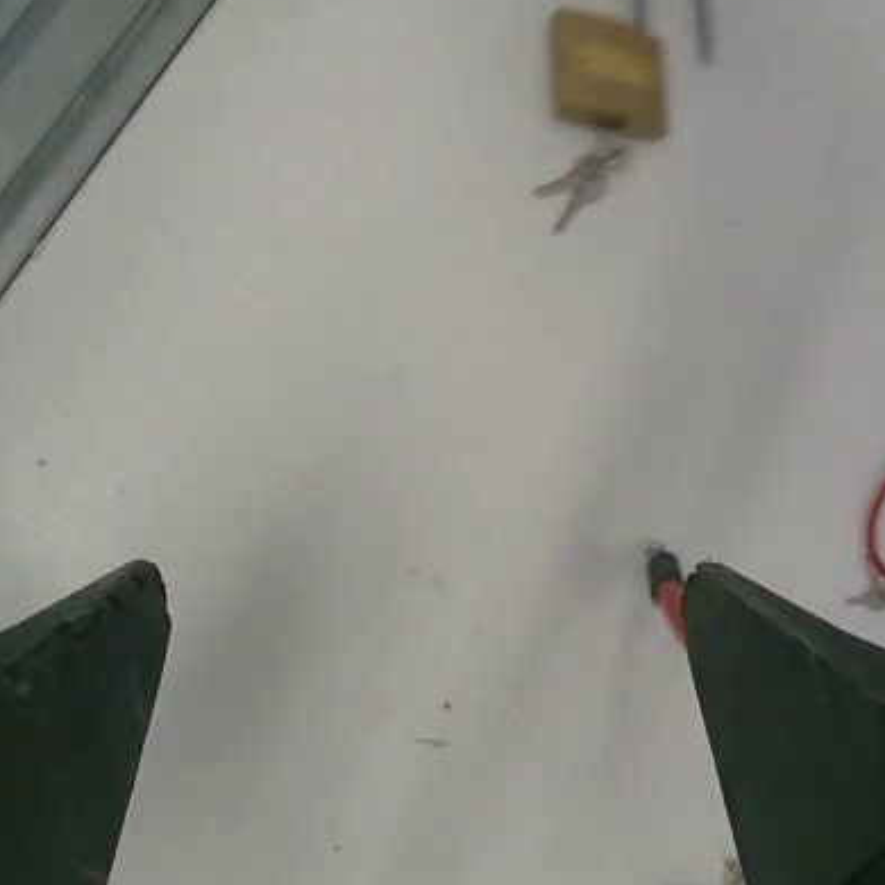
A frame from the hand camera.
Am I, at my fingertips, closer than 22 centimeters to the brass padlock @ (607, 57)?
No
